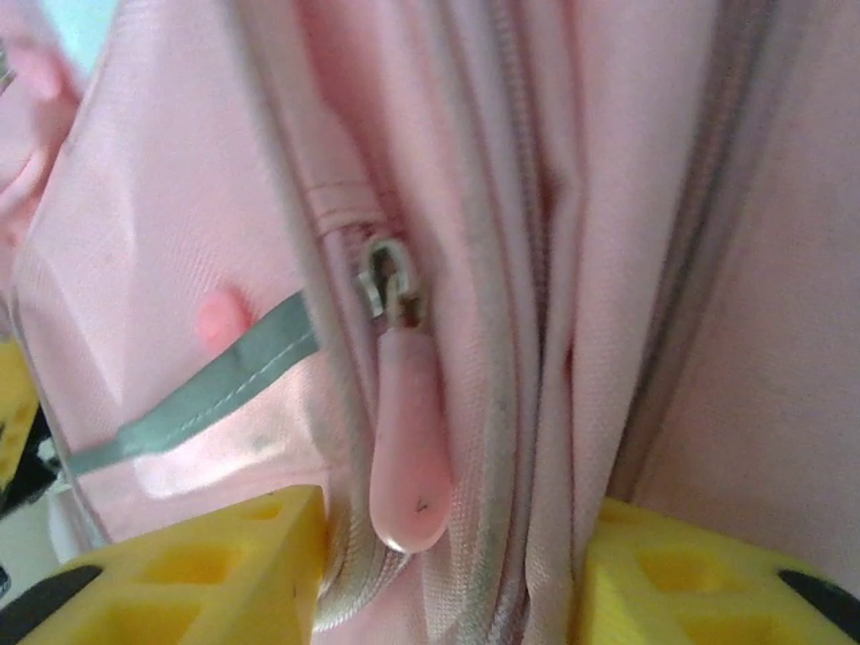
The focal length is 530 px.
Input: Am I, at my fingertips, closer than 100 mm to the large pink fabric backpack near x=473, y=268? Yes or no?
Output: yes
